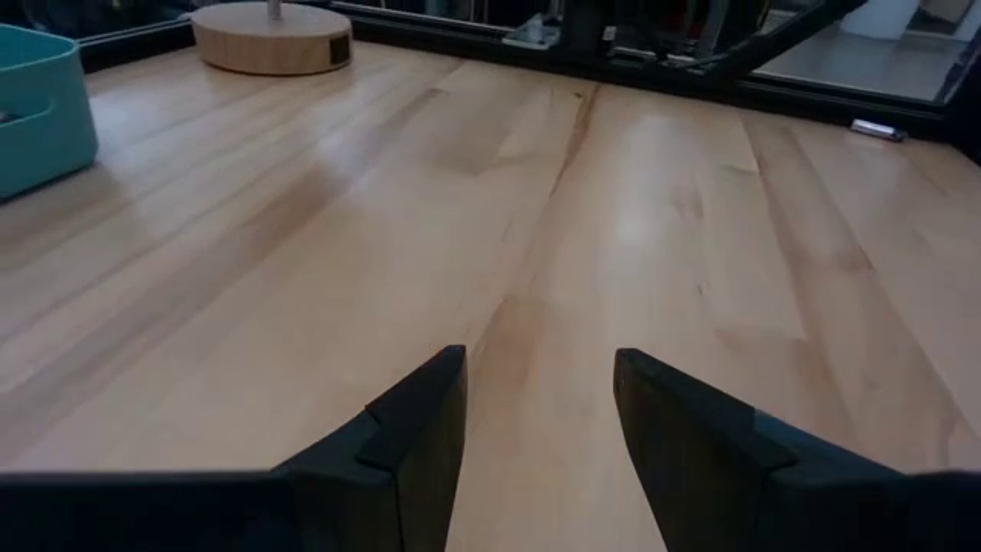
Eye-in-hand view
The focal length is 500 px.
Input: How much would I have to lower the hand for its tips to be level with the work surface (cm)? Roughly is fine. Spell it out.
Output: six centimetres
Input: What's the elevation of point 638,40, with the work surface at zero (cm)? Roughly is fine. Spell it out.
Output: three centimetres
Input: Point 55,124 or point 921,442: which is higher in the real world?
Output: point 55,124
